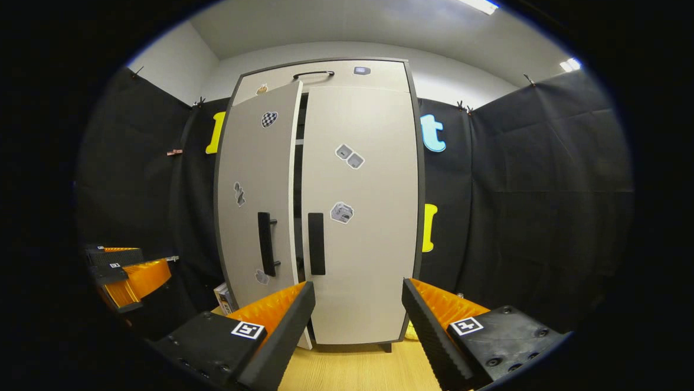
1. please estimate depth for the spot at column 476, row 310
Close to 6.7 cm.
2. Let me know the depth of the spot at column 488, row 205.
Close to 90.5 cm.
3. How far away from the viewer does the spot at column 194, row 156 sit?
The spot at column 194, row 156 sits about 84.9 cm away.
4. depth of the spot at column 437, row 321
Roughly 6.9 cm from the viewpoint.
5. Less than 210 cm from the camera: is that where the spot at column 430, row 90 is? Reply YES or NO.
YES
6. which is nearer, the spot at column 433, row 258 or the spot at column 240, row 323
The spot at column 240, row 323 is closest.
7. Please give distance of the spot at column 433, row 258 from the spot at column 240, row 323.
120.5 cm or so.
